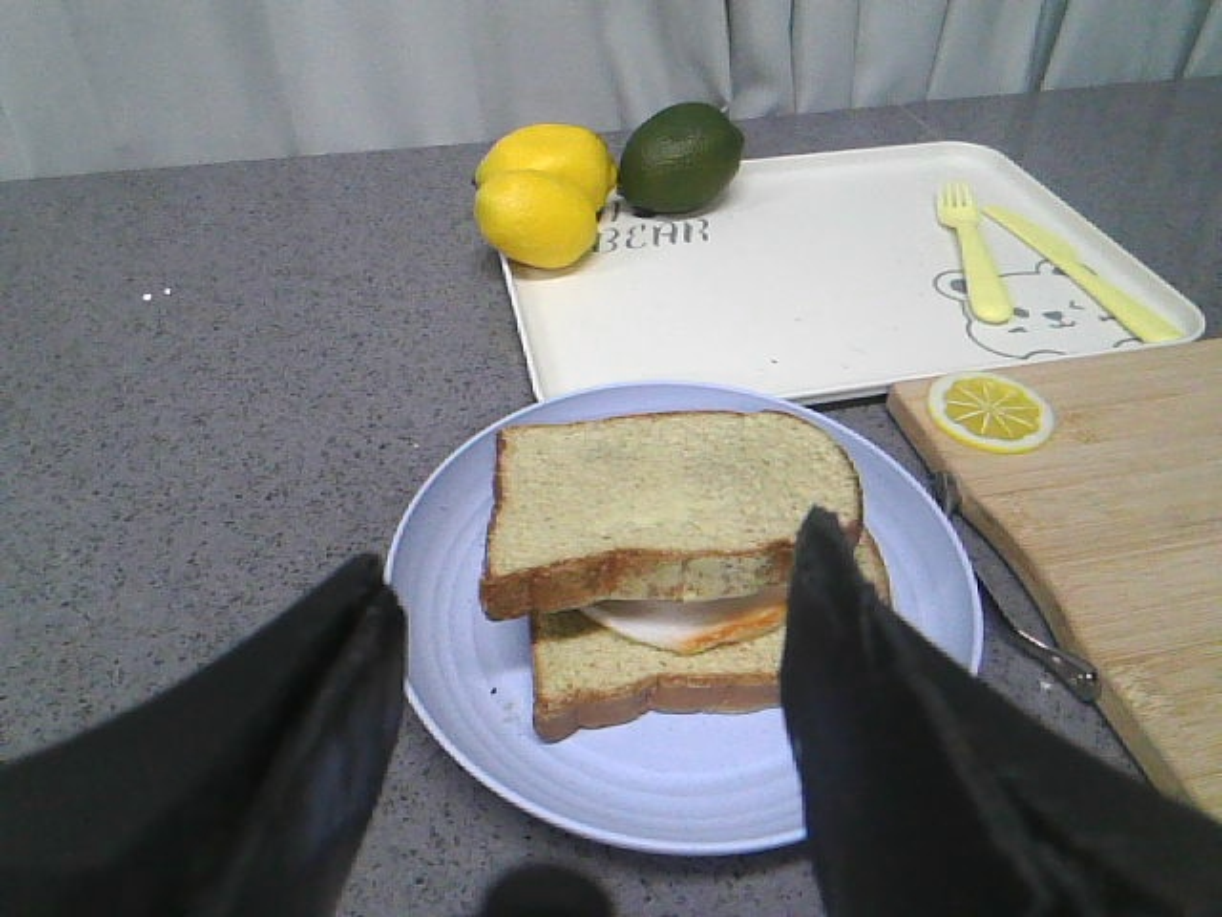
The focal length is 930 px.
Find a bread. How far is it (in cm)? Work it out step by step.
Pixel: (680, 505)
Edge pixels: (489, 524), (860, 488)
Span in the image = √((860 − 489)² + (524 − 488)²) = 373 px
True span ≈ 13.8 cm
Depth = focal length × true span ÷ span in the image = 930 × 13.8 ÷ 373 = 34.4 cm
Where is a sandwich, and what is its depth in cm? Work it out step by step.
Pixel: (642, 530)
Edge pixels: (479, 591), (867, 533)
Span in the image = √((867 − 479)² + (591 − 533)²) = 392 px
True span ≈ 14.3 cm
Depth = focal length × true span ÷ span in the image = 930 × 14.3 ÷ 392 = 33.9 cm
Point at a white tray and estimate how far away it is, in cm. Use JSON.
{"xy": [808, 291], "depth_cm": 56.2}
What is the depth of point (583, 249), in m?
0.57
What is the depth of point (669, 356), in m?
0.51
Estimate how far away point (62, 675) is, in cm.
35.8
